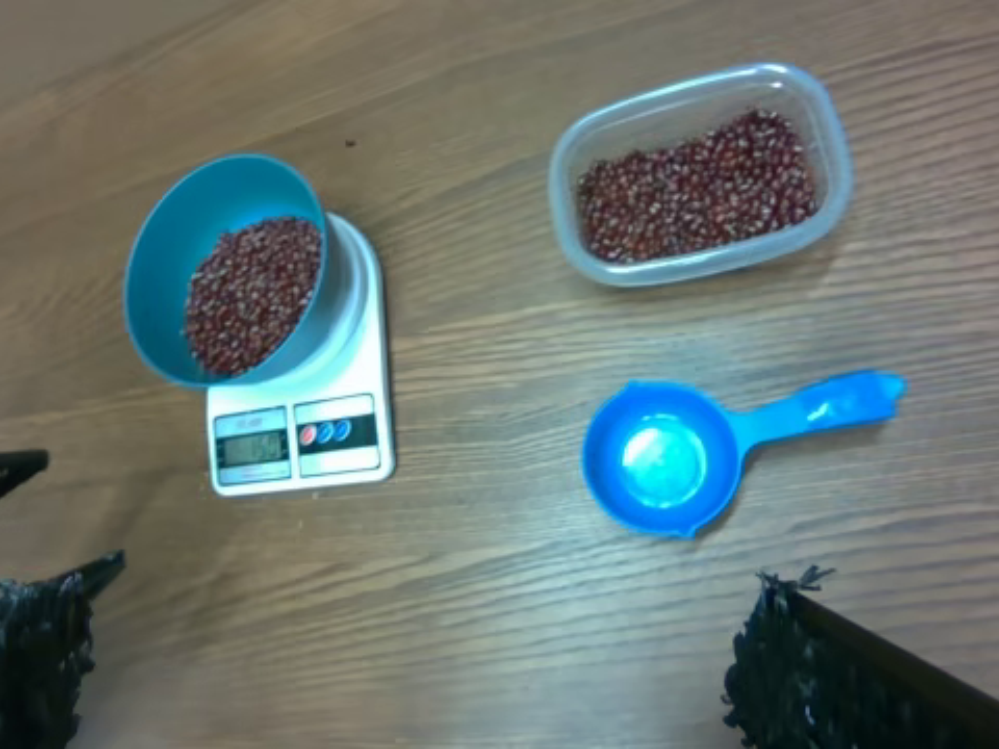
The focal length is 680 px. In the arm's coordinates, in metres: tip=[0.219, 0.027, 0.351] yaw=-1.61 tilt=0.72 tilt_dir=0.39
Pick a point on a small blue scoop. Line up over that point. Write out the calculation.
Small blue scoop: at (667, 446)
Where the gripper would land: (618, 544)
Error right in the image ≈ 0.033 m
Error up in the image ≈ 0.059 m
Image right, in the arm's axes = (cos(yaw), sin(yaw)) = (cos(-1.61), sin(-1.61)) = (-0.039, -0.999)
Image up, in the arm's axes = (-sin(yaw), cos(yaw)) = (0.999, -0.039)
Move = error right · image right + error up · image up = 0.033 · (-0.039, -0.999) + 0.059 · (0.999, -0.039) = (0.058, -0.035) m
Goal = tip + move = (0.219, 0.027) + (0.058, -0.035) = (0.277, -0.008) m
Distance to move = √(0.058² + (-0.035)²) = 0.068 m
Lined up before the move (within 0.02 m)? 0.068 ≥ 0.02, so no
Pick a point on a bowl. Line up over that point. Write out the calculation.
Bowl: at (667, 115)
Where the gripper would land: (618, 544)
Error right in the image ≈ 0.047 m
Error up in the image ≈ 0.261 m
Image right, in the arm's axes = (cos(yaw), sin(yaw)) = (cos(-1.61), sin(-1.61)) = (-0.039, -0.999)
Image up, in the arm's axes = (-sin(yaw), cos(yaw)) = (0.999, -0.039)
Move = error right · image right + error up · image up = 0.047 · (-0.039, -0.999) + 0.261 · (0.999, -0.039) = (0.259, -0.057) m
Goal = tip + move = (0.219, 0.027) + (0.259, -0.057) = (0.478, -0.030) m
Distance to move = √(0.259² + (-0.057)²) = 0.265 m
Lined up before the move (within 0.02 m)? 0.265 ≥ 0.02, so no
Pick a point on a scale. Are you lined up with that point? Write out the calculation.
Scale: at (296, 425)
Where the gripper would land: (618, 544)
Error right in the image ≈ -0.229 m
Error up in the image ≈ 0.083 m
Image right, in the arm's axes = (cos(yaw), sin(yaw)) = (cos(-1.61), sin(-1.61)) = (-0.039, -0.999)
Image up, in the arm's axes = (-sin(yaw), cos(yaw)) = (0.999, -0.039)
Move = error right · image right + error up · image up = -0.229 · (-0.039, -0.999) + 0.083 · (0.999, -0.039) = (0.092, 0.226) m
Goal = tip + move = (0.219, 0.027) + (0.092, 0.226) = (0.311, 0.253) m
Distance to move = √(0.092² + 0.226²) = 0.244 m
Lined up (within 0.02 m)? 0.244 ≥ 0.02, so no
